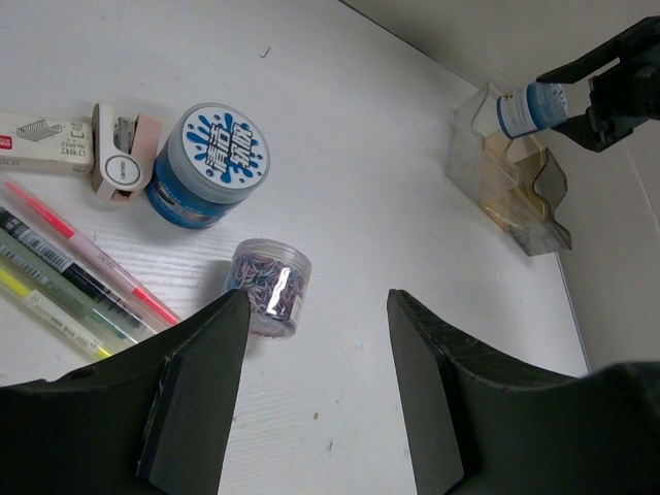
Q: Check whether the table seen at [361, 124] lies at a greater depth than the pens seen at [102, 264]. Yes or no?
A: yes
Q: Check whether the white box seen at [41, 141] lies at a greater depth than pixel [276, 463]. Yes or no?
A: no
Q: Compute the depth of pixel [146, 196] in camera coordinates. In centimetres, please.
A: 28.4 centimetres
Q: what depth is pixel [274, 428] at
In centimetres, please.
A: 29.6 centimetres
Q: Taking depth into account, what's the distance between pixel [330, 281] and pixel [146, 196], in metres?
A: 0.169 metres
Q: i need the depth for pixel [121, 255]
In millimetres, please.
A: 263 millimetres
